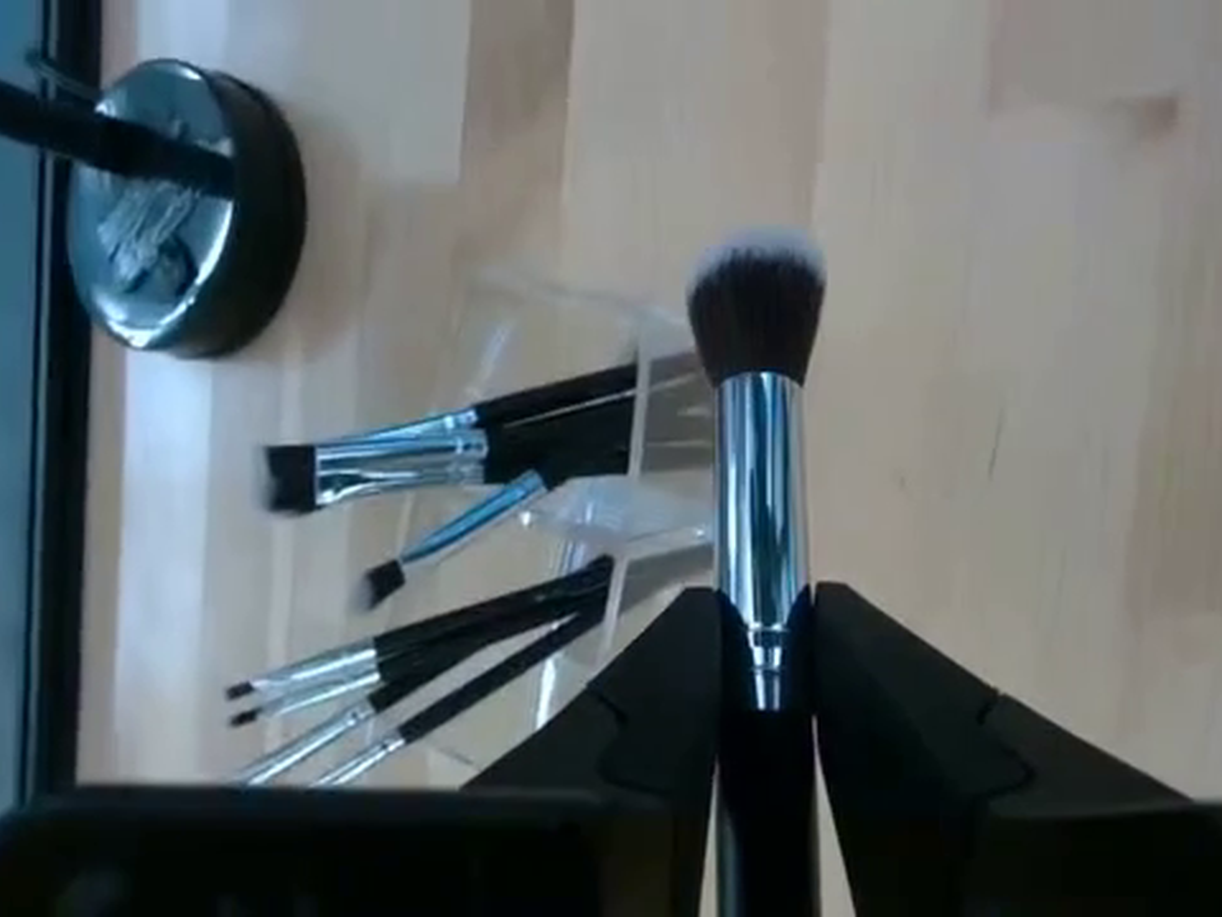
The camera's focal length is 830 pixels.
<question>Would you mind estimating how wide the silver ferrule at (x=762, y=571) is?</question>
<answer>Maybe 10mm.</answer>
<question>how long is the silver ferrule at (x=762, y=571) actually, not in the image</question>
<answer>40mm end to end.</answer>
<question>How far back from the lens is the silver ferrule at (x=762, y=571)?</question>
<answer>Estimated at 94mm.</answer>
